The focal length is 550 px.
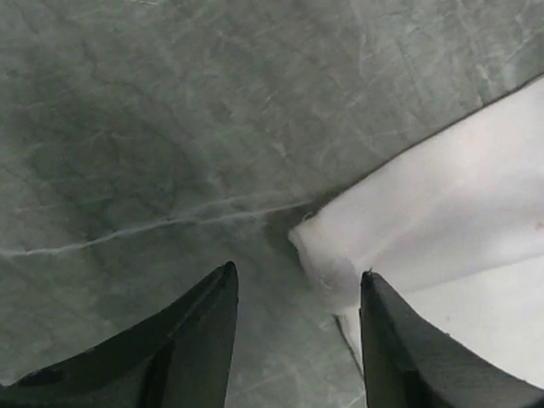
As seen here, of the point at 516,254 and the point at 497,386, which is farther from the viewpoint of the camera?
the point at 516,254

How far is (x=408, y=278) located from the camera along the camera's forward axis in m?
0.20

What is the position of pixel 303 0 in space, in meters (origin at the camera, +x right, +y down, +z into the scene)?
(0.009, -0.054, 0.147)

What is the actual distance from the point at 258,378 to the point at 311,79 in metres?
0.10

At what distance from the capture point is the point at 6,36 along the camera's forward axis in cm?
12.5

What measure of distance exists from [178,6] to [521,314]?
191mm

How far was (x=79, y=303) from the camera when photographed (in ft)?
0.51

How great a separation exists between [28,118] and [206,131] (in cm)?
4.3

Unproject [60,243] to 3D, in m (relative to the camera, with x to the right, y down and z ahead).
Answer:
(-0.055, 0.010, 0.146)

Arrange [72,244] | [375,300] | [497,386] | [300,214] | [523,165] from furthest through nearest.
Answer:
[523,165] > [300,214] > [72,244] > [375,300] > [497,386]

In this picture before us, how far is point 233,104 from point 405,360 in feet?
0.29

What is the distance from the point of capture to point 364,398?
212 millimetres

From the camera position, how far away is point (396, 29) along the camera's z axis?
160 millimetres

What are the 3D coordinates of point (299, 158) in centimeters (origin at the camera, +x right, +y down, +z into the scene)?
(0.8, -1.3, 16.3)

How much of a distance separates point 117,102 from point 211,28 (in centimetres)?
3.0

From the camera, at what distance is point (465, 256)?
0.20 meters

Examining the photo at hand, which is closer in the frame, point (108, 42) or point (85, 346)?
point (108, 42)

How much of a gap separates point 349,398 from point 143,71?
0.472 feet

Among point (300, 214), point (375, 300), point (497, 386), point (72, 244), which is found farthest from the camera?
point (300, 214)

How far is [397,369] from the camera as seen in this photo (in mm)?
80

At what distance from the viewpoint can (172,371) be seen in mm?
87

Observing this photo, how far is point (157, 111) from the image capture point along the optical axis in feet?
0.47
